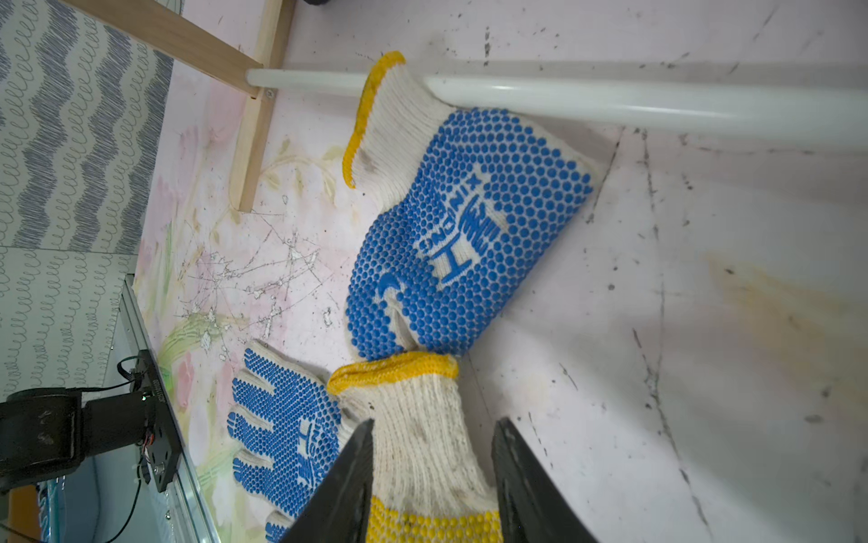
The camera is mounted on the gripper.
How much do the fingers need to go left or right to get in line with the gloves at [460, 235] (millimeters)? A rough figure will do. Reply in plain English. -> 13 mm to the right or so.
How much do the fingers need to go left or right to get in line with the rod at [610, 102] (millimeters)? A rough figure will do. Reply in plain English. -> 63 mm to the right or so.
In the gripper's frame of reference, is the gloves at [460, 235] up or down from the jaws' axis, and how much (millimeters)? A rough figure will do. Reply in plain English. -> Roughly 37 mm up.
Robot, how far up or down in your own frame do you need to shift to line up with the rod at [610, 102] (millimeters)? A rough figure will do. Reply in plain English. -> Estimate: 88 mm up.
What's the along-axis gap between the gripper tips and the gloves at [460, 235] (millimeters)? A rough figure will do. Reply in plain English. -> 67 mm ahead.
